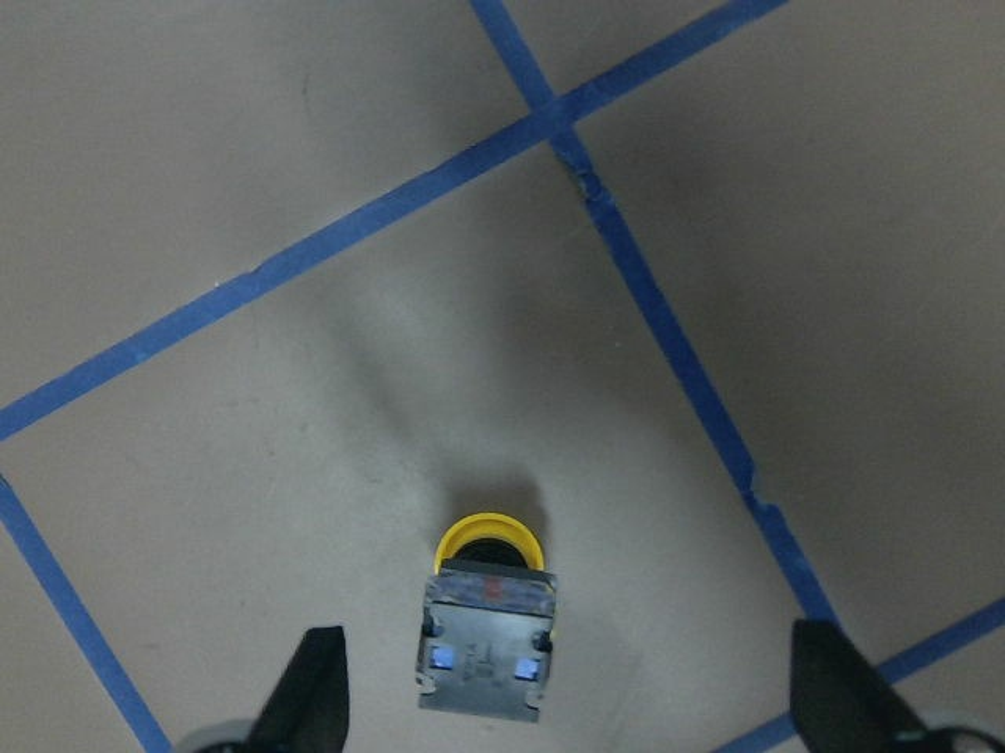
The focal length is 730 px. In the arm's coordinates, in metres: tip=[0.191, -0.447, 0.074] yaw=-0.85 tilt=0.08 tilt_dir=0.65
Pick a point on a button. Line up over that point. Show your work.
Button: at (486, 626)
Spot straight below the gripper: (552, 583)
Gap right in the image ≈ -0.019 m
Gap up in the image ≈ -0.008 m
Image right, in the arm's axes = (cos(yaw), sin(yaw)) = (cos(-0.85), sin(-0.85)) = (0.660, -0.751)
Image up, in the arm's axes = (-sin(yaw), cos(yaw)) = (0.751, 0.660)
Move = gap right * image right + gap up * image up = -0.019 * (0.660, -0.751) + (-0.008) * (0.751, 0.660) = (-0.019, 0.009) m
New position = tip + move = (0.191, -0.447) + (-0.019, 0.009) = (0.172, -0.438) m
Length of the move = sqrt((-0.019)^2 + 0.009^2) = 0.021 m
Already lined up (within 0.02 m)? 0.021 >= 0.02, so no
